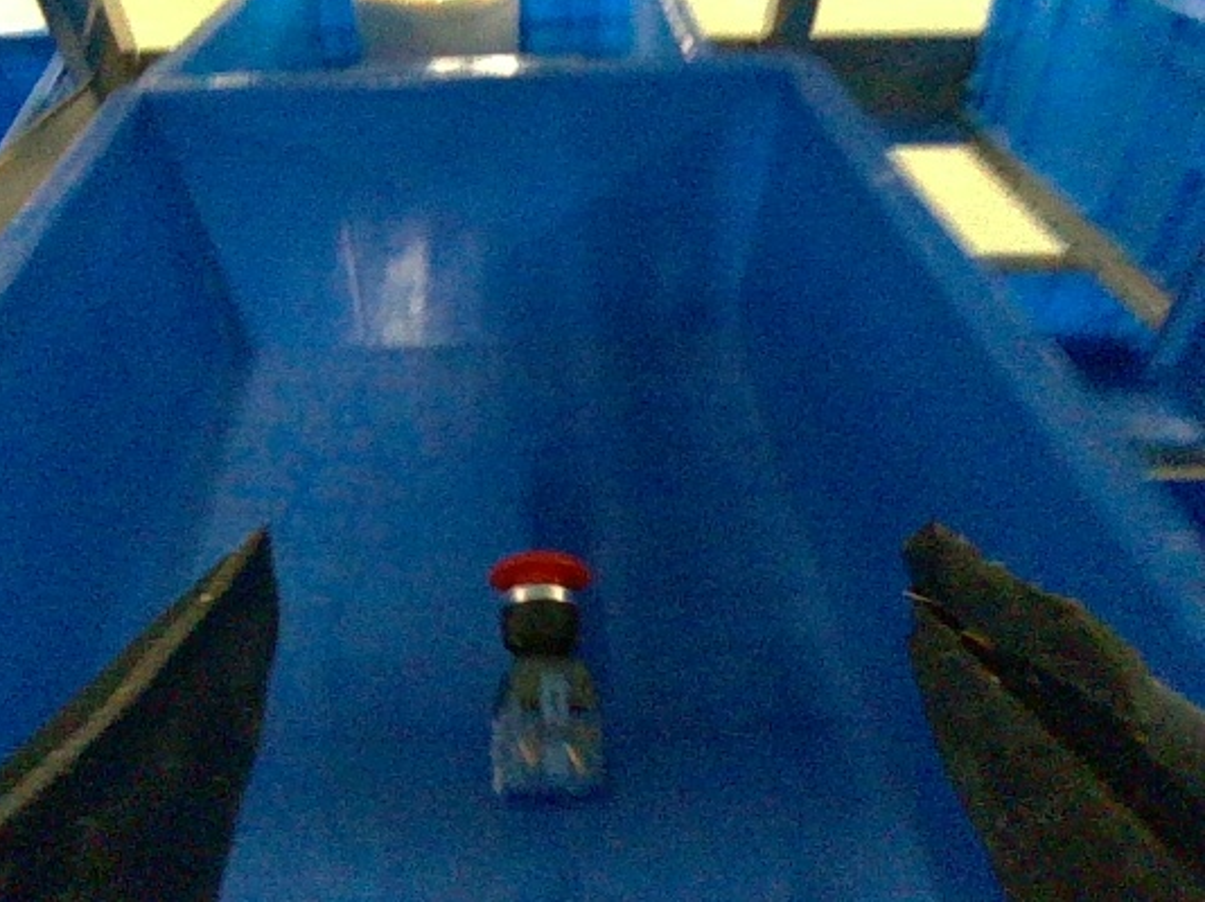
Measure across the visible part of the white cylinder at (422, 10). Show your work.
Actual size: about 13.9 cm
Edges: (355, 10), (517, 10)
Size in the image = 517 - 355 = 162 px
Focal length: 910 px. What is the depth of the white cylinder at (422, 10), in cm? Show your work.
Distance from the camera = focal length * actual size / size in the image = 910 * 13.9 / 162 = 78.1 cm
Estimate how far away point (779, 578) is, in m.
0.419
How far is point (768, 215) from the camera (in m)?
0.483
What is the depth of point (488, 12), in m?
0.756
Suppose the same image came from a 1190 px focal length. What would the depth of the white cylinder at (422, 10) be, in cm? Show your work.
Distance from the camera = focal length * actual size / size in the image = 1190 * 13.9 / 162 = 102.1 cm
